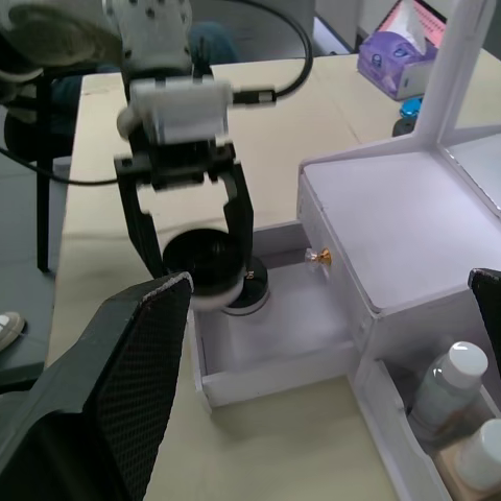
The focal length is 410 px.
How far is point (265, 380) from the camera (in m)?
0.31
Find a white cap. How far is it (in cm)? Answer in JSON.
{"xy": [494, 453], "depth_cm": 20.0}
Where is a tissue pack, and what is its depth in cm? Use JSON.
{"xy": [391, 63], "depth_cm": 65.3}
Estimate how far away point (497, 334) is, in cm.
9.4
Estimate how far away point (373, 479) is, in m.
0.29
